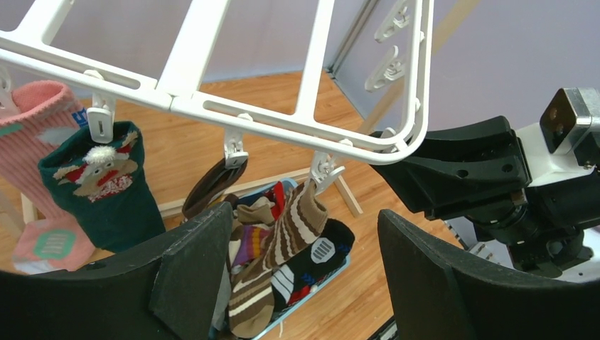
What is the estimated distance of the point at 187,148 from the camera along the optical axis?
0.68 metres

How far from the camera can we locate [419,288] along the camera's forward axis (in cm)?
9.1

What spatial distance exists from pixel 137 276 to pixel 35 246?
0.52m

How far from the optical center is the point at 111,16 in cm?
56.9

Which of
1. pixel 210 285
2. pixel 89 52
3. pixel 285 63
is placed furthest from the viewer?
pixel 285 63

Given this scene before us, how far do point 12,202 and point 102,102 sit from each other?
0.45 meters

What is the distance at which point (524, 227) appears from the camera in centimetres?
30.2

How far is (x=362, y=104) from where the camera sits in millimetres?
1060

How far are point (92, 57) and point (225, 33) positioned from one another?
0.928 feet

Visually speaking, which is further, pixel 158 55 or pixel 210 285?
pixel 158 55

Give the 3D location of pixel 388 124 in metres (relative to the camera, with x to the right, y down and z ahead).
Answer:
(0.287, -0.148, 0.989)

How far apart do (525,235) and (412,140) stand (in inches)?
7.39

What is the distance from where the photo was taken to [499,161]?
0.25 m

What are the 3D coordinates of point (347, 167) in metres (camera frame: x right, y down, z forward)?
(0.130, -0.007, 0.830)

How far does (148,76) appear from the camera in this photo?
71.6cm

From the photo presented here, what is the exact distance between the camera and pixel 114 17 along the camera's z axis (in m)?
0.57

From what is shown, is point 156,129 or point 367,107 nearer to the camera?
point 156,129

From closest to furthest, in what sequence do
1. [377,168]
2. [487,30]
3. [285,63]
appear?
[377,168], [487,30], [285,63]

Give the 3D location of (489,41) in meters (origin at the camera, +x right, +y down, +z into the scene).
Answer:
(0.444, -0.300, 0.705)

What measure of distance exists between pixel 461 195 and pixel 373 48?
81.2 cm

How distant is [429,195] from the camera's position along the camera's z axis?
28.0 cm

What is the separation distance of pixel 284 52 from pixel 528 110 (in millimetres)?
637

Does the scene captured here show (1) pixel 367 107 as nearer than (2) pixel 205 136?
No
